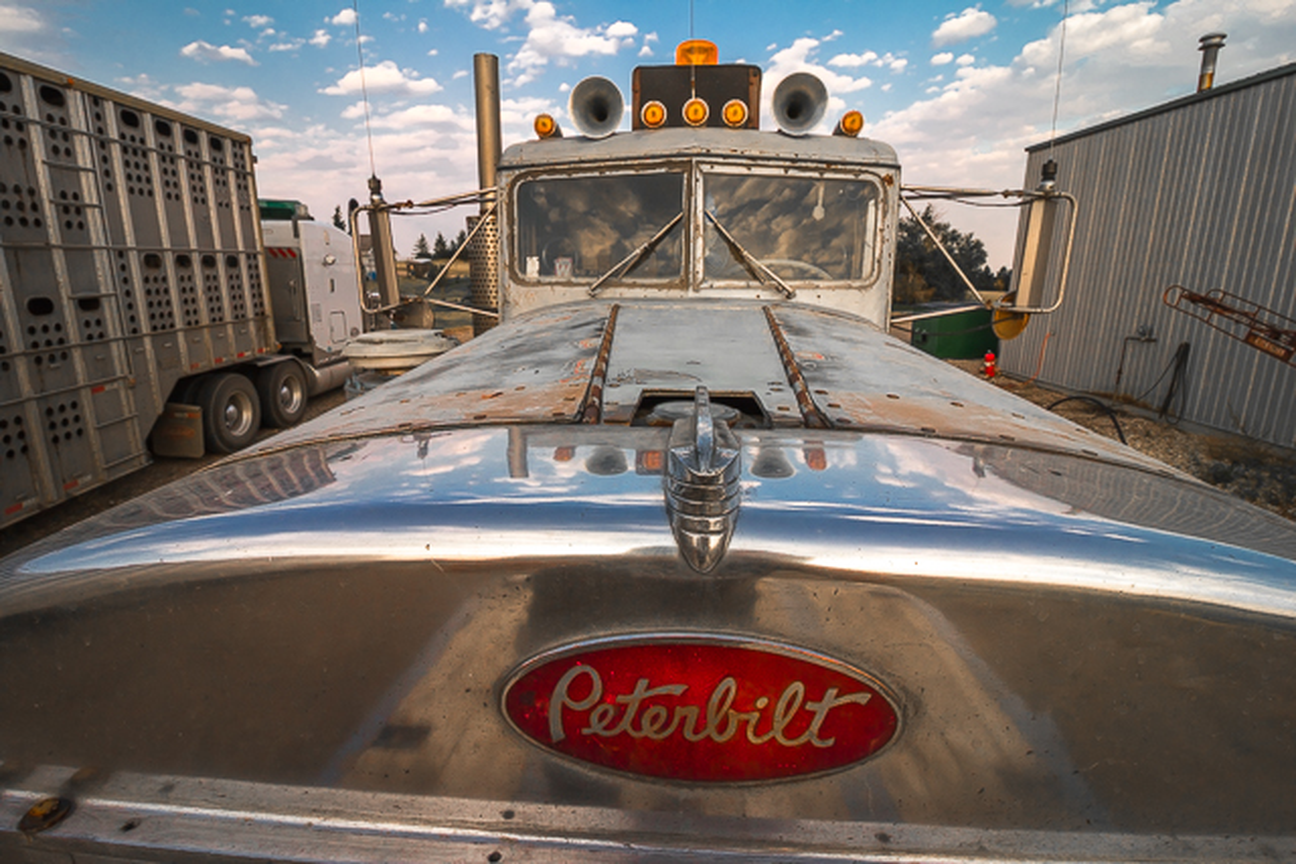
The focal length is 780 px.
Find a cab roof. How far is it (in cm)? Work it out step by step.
Pixel: (703, 150)
Endpoints: (505, 150), (894, 150)
Span in the image = 894 - 505 = 389 px
Real span ≈ 174.7 cm
Distance from the camera = focal length * real span / span in the image = 780 * 174.7 / 389 = 350.3 cm
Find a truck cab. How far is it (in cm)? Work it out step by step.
Pixel: (699, 219)
Endpoints: (501, 219), (894, 219)
Span in the image = 894 - 501 = 393 px
Real span ≈ 175.3 cm
Distance from the camera = focal length * real span / span in the image = 780 * 175.3 / 393 = 347.9 cm
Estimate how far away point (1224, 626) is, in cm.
125.8
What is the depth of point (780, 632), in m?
1.262
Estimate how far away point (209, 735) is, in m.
1.382
